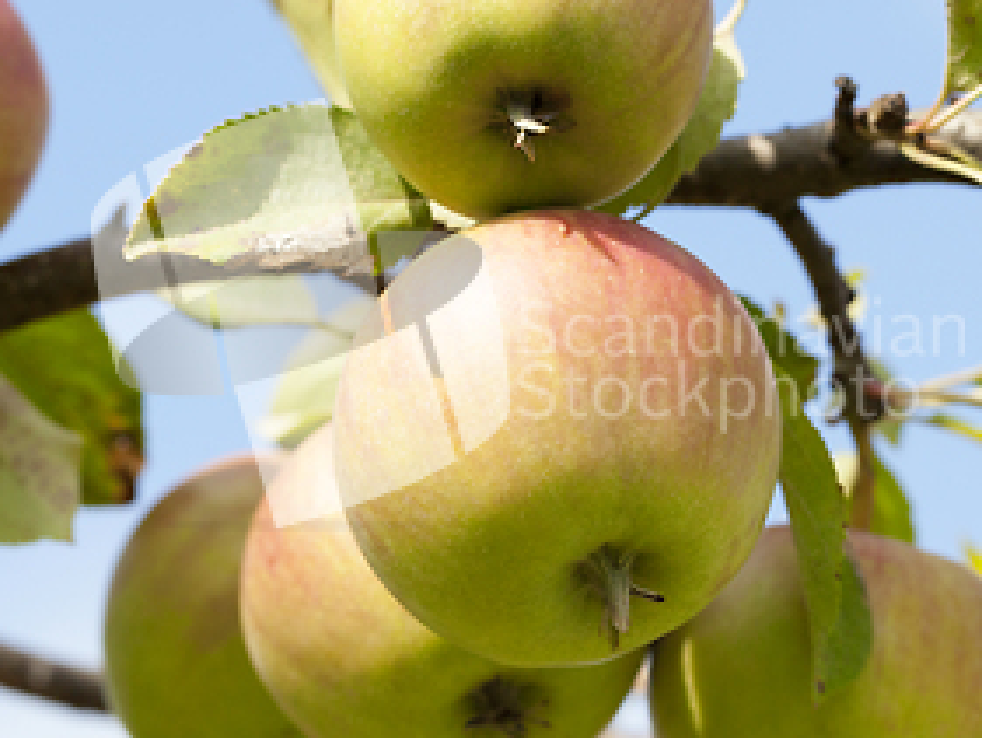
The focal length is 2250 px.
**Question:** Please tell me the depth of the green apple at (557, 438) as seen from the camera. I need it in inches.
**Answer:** Estimated at 12.1 in.

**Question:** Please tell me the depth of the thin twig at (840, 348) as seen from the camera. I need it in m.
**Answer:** Looks like 0.435 m.

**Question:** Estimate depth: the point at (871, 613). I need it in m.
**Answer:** Roughly 0.391 m from the viewpoint.

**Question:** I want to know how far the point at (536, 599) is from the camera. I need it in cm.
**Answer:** Maybe 31.5 cm.

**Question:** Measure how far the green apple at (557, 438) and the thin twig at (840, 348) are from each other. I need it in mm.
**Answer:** My estimate is 139 mm.

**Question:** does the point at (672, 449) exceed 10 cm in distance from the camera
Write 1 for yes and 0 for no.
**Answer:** 1

